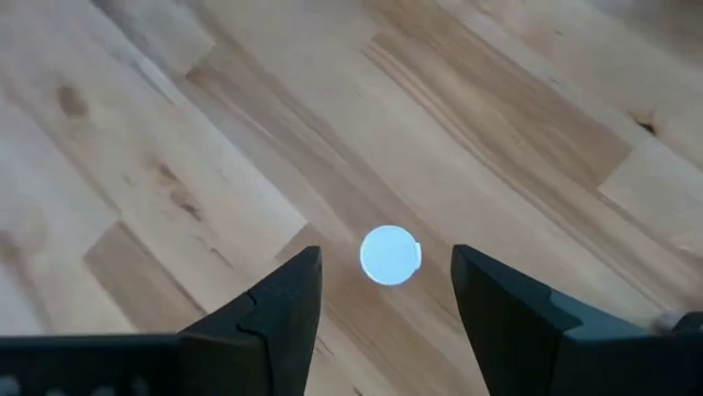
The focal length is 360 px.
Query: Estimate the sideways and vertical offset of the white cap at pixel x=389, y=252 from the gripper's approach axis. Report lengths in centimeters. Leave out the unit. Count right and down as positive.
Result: [0.3, 2.1]
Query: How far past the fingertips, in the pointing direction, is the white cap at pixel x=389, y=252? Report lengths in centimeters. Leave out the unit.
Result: 4.2
